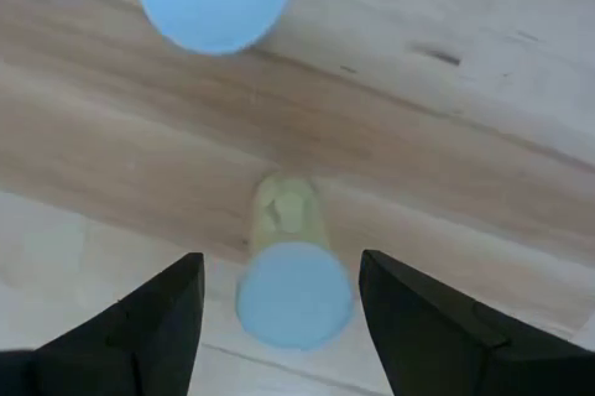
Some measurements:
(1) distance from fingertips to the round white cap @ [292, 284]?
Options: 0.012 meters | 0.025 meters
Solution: 0.025 meters
